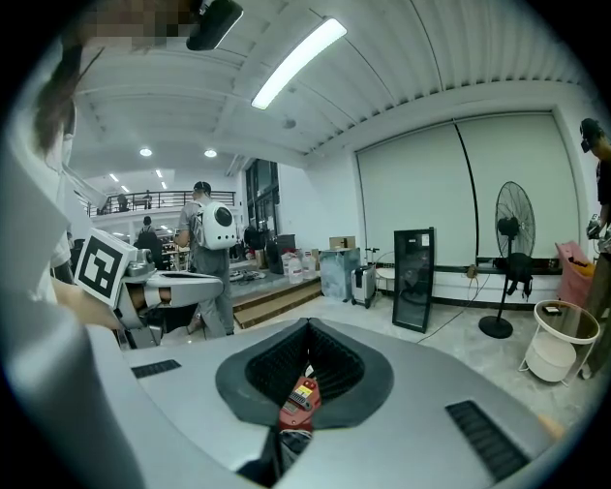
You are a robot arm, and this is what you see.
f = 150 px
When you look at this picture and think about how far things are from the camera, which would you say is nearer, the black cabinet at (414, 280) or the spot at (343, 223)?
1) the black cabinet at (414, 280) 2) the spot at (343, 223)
1) the black cabinet at (414, 280)
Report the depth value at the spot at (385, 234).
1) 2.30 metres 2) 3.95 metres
1) 2.30 metres
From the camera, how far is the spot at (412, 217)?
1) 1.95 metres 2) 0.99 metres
1) 1.95 metres
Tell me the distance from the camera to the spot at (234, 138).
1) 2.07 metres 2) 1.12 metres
1) 2.07 metres
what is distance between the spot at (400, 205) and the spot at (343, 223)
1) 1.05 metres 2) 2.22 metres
1) 1.05 metres
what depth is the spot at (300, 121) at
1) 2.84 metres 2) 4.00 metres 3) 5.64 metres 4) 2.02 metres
4) 2.02 metres
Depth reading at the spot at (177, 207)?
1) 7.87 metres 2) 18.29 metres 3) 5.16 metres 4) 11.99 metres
3) 5.16 metres
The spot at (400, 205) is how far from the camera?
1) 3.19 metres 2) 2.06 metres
2) 2.06 metres
